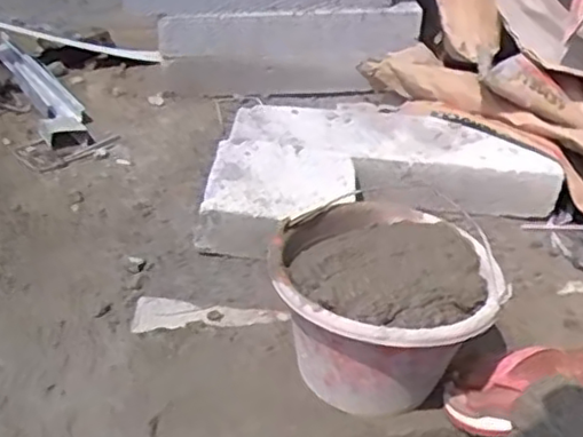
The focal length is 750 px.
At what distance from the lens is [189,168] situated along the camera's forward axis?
1.420 meters

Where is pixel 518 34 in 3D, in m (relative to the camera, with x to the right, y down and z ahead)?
(0.430, -0.349, 1.435)

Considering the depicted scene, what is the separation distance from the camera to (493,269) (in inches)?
31.65

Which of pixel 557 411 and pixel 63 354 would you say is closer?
pixel 557 411

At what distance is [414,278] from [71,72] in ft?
3.852

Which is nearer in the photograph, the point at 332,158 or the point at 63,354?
the point at 63,354

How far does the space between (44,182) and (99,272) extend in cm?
30.6

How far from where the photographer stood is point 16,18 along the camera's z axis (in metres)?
1.870

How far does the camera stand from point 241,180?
118.6 centimetres

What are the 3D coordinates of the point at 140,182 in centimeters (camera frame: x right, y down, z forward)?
(-27.8, -6.6, 136.4)

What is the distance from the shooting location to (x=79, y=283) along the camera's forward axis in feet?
3.627

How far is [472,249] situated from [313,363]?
0.711 ft

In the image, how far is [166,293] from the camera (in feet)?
3.627

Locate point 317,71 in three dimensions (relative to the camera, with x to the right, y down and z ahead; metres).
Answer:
(0.059, -0.329, 1.676)

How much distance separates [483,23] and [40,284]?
1.012 m

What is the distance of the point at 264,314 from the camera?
1.072 meters

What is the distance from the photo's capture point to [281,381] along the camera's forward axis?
863 mm

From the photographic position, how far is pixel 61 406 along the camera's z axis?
79.7 centimetres

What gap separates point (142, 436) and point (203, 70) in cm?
103.2

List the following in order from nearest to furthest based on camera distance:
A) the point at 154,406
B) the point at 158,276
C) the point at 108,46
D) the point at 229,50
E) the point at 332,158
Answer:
the point at 154,406 < the point at 158,276 < the point at 332,158 < the point at 229,50 < the point at 108,46

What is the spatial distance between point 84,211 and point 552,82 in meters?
0.885

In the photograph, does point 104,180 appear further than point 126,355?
Yes

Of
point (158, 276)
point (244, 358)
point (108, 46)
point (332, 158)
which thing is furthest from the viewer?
point (108, 46)
